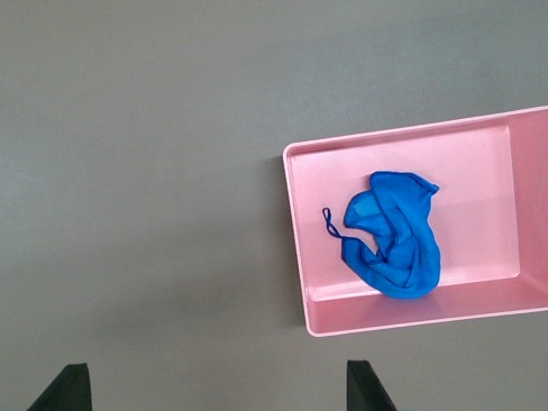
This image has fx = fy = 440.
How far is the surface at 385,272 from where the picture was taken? 0.602 m from the camera.
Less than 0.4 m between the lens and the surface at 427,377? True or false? False
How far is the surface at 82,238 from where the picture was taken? 0.640 m, roughly.
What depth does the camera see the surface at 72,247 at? Looks like 0.641 m.
